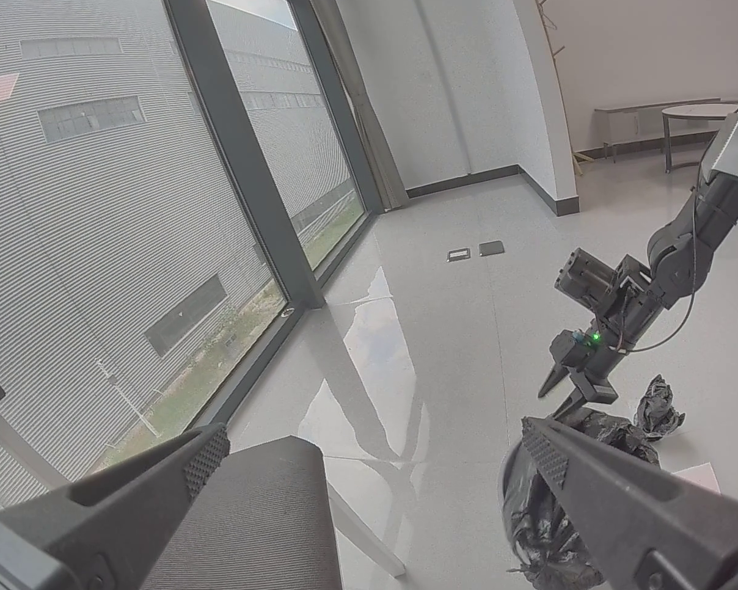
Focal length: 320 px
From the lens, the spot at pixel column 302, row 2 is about 6.3 ft away.
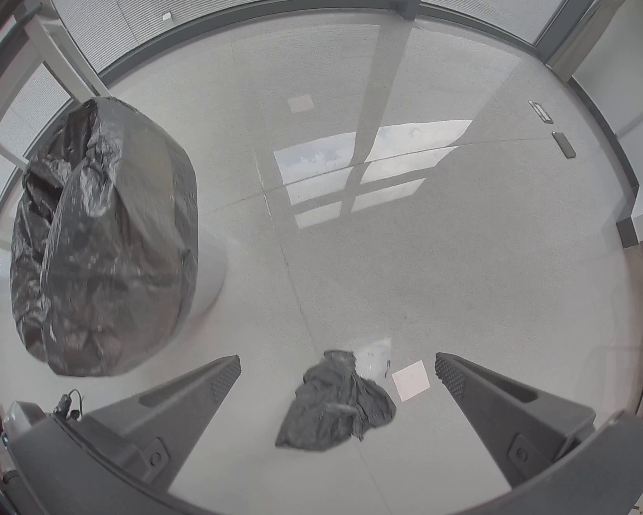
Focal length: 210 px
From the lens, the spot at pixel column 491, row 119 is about 1.3 ft away.
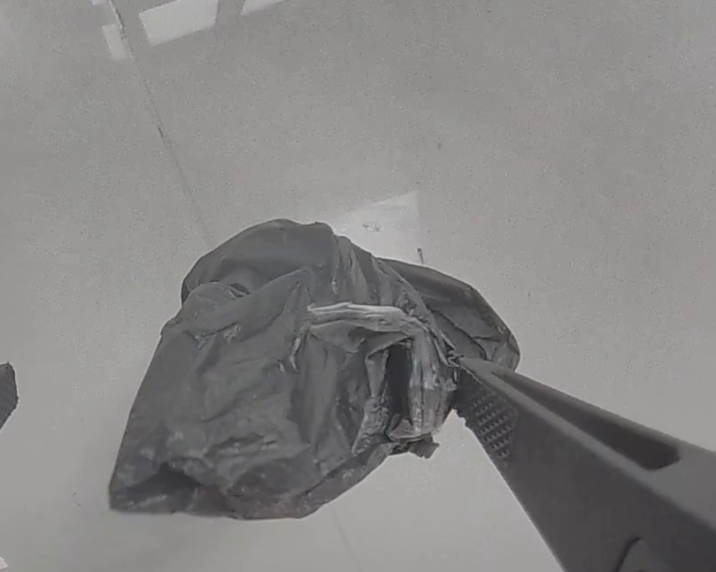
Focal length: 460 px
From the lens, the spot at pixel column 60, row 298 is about 0.7 ft away.
